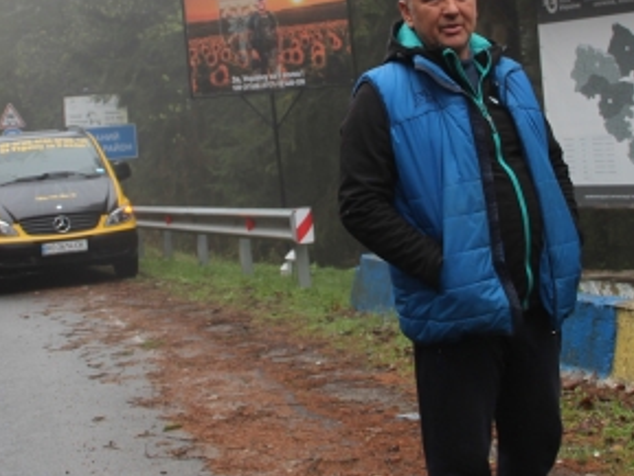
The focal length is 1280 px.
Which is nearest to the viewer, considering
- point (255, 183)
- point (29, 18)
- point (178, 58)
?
point (255, 183)

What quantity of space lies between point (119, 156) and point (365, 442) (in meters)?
24.2

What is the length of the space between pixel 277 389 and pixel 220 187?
1900cm

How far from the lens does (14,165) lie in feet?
56.5

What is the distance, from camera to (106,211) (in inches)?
658

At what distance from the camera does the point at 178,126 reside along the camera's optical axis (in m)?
31.9

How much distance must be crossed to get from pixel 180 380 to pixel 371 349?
1.53m

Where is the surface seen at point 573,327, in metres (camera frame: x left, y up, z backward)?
(-1.58, -0.55, -7.97)

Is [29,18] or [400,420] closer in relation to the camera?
[400,420]

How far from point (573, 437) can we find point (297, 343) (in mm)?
4265

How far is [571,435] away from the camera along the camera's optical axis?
6.75 m

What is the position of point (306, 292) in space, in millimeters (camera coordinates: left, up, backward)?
(120, -577, -13602)

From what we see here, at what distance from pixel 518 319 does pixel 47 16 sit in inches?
1729

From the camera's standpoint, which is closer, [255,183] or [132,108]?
[255,183]

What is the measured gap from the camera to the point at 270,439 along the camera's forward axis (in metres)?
7.15

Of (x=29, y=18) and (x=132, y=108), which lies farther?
(x=29, y=18)

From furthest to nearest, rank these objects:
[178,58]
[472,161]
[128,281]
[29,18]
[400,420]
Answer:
[29,18] > [178,58] > [128,281] > [400,420] > [472,161]

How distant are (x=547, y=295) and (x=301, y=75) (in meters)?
13.2

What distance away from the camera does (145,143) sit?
34775mm

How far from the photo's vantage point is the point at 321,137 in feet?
64.6

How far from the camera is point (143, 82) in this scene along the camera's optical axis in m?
31.7

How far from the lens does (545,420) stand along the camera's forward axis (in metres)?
4.17

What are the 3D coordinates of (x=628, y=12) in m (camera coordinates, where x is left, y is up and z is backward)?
(-2.27, 1.65, -9.29)
